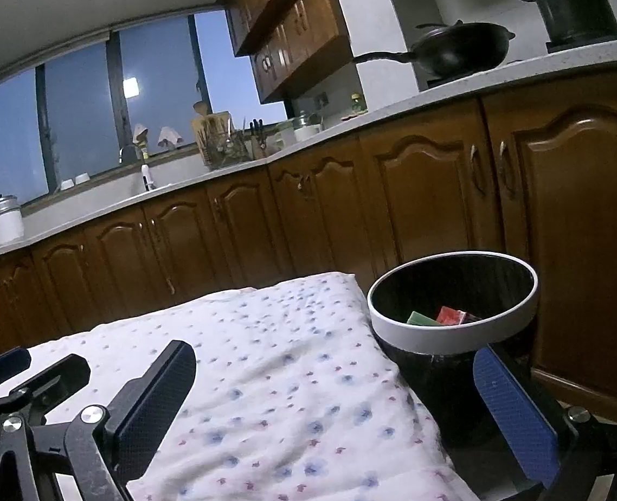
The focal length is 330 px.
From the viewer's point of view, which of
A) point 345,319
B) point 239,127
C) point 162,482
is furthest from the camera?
point 239,127

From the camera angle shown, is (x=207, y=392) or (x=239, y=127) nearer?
(x=207, y=392)

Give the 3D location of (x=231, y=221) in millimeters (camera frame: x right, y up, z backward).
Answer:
(-409, 153, -1741)

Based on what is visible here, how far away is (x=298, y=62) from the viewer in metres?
1.655

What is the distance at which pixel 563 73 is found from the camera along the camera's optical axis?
1.198ft

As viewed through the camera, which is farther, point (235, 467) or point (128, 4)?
point (128, 4)

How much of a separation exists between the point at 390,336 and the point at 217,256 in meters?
1.515

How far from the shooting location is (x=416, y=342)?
0.970ft

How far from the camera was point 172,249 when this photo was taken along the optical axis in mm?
1627

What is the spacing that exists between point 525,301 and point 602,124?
1.214 ft

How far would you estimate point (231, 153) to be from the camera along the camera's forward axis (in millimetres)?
2043

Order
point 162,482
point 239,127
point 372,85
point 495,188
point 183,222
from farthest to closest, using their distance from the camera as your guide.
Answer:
point 239,127
point 183,222
point 372,85
point 495,188
point 162,482

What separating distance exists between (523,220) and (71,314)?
1927mm

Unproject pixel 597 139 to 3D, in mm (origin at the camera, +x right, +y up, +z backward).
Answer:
(462, 181, -363)

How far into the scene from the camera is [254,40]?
1950 millimetres

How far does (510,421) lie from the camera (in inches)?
2.91

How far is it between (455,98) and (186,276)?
149.4 centimetres

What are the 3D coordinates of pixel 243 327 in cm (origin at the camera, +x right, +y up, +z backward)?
(-9.3, -10.9, -45.9)

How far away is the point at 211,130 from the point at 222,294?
1.571m

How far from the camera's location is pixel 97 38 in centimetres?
181.5

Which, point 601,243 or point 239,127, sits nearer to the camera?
point 601,243

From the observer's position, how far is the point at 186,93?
217.5cm

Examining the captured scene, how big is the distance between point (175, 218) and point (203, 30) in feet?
5.535
